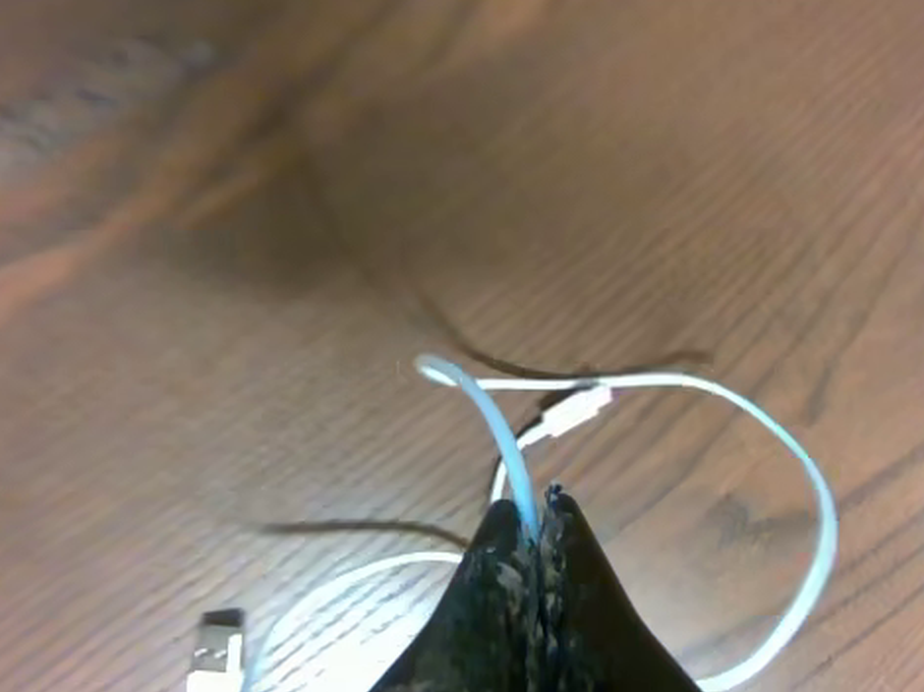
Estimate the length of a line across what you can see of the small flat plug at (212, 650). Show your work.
True size: about 1.4 cm
Endpoints: (193, 650), (242, 650)
Size in the image = 242 - 193 = 49 px
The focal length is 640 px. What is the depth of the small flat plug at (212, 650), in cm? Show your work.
Distance = focal length * true size / size in the image = 640 * 1.4 / 49 = 18.3 cm
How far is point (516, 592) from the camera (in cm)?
6.9
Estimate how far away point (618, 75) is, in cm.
22.4
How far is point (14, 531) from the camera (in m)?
0.181
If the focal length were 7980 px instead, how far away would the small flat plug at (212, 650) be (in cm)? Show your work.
Distance = focal length * true size / size in the image = 7980 * 1.4 / 49 = 228.0 cm
